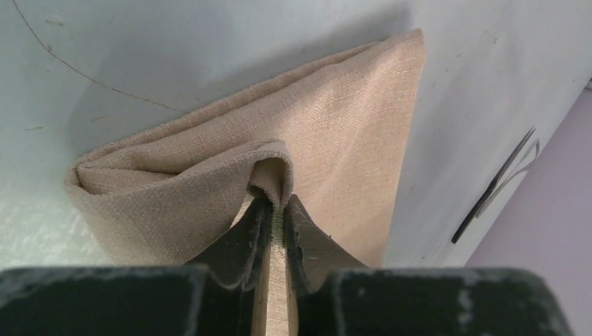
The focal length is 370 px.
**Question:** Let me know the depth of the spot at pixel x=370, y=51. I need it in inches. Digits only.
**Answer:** 6.7

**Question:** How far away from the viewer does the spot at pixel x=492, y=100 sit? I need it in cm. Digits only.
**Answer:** 36.4

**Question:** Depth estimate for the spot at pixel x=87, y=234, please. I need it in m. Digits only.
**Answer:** 0.124

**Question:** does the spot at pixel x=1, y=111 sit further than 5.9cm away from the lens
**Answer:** Yes

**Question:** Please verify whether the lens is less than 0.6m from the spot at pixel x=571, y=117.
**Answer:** No

